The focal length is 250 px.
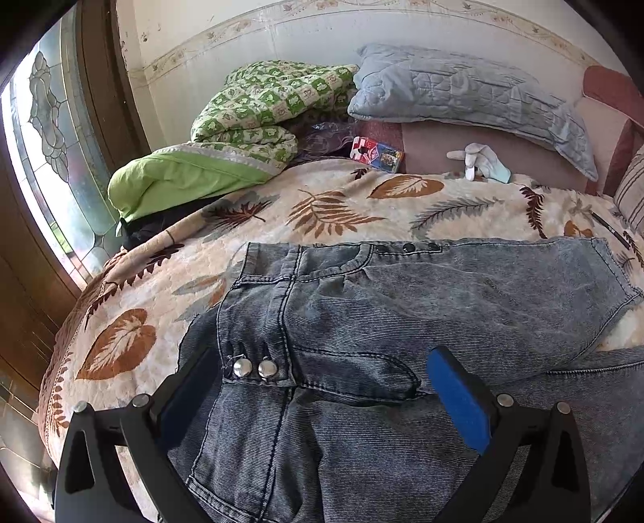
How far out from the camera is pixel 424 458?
0.12 m

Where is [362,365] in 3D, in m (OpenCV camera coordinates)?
(0.030, 0.063, 0.167)

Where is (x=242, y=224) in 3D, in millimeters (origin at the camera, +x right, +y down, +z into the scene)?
(-135, -90, 403)

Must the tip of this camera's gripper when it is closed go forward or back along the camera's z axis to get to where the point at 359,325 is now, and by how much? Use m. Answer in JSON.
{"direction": "forward", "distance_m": 0.039}

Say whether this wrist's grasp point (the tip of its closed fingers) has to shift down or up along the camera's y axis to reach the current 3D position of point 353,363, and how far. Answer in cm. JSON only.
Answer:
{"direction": "down", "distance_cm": 2.8}

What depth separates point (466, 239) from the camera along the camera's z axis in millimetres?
281

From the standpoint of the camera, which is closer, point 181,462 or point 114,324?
point 181,462

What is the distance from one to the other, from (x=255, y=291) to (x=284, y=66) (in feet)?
2.12

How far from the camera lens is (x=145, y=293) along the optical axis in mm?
305

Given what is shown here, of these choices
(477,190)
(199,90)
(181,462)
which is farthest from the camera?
(199,90)

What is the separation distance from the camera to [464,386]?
0.244 ft

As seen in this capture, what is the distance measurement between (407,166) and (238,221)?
39.1 cm

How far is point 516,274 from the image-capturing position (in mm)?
228

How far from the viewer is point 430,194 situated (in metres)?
0.40

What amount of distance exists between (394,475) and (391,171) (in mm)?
549

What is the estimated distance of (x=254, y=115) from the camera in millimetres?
426

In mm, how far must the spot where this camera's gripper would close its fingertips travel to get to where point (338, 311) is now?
51

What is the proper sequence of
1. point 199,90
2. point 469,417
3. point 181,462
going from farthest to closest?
1. point 199,90
2. point 181,462
3. point 469,417

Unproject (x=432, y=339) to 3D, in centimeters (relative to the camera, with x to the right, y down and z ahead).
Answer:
(7.6, 4.2, 15.1)

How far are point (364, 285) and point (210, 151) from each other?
39.4 cm

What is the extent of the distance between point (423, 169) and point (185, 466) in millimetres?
638

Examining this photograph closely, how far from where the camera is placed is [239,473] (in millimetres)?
116

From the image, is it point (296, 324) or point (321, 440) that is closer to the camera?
point (321, 440)

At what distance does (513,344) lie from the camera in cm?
14.3

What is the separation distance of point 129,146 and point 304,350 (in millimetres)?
1069

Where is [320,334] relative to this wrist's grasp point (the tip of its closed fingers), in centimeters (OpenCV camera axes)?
(0.0, 0.9, 5.2)

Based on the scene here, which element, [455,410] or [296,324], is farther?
[296,324]
